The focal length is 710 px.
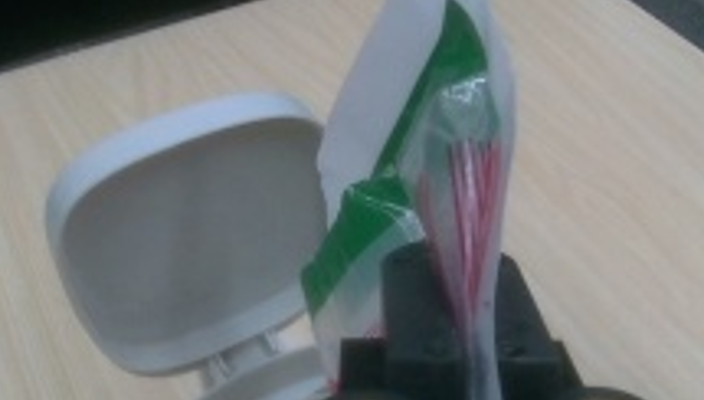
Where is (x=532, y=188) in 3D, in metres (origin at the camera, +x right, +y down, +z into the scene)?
(0.101, -0.006, 0.398)

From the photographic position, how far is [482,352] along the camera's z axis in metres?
0.08

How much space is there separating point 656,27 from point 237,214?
0.43 m

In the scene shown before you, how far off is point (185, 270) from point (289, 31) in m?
0.34

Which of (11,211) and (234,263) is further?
(11,211)

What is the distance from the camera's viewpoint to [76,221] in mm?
153

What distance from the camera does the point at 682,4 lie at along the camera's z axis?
1.65 meters

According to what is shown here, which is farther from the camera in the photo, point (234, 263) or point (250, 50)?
point (250, 50)

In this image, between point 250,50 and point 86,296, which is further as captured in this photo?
point 250,50

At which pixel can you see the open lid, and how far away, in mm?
[181, 231], 172 mm

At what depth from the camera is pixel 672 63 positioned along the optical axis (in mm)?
480

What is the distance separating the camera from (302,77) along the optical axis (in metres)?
0.46

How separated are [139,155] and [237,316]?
2.60 inches

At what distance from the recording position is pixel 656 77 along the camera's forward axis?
1.536ft

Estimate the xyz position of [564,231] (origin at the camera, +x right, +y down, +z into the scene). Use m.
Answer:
(0.113, 0.017, 0.376)

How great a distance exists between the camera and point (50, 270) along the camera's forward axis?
1.163 ft

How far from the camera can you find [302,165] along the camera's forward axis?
18.1cm

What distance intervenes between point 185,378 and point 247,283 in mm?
138

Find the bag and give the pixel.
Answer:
(420,168)
